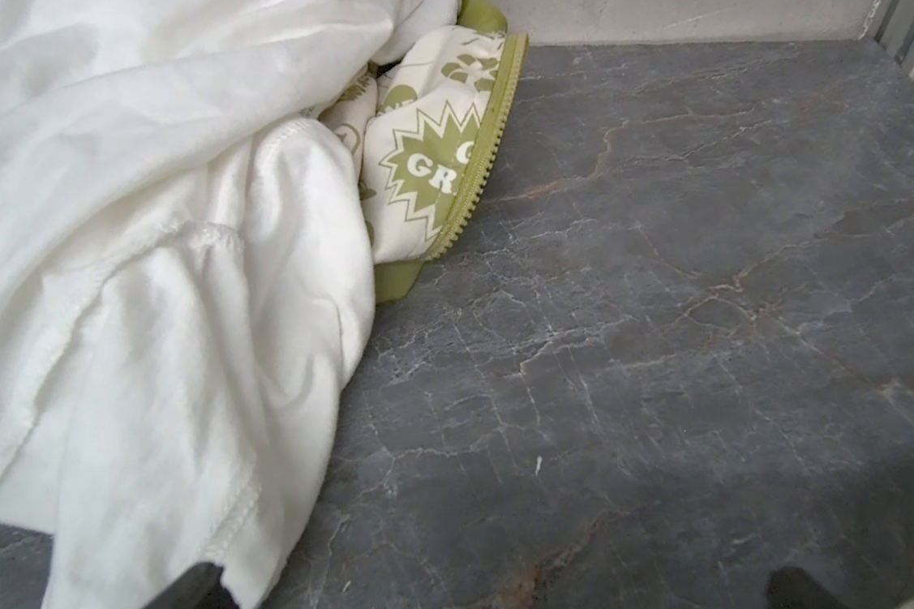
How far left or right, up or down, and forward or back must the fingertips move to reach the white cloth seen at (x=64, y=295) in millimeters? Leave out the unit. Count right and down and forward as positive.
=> [-116, -17, +70]
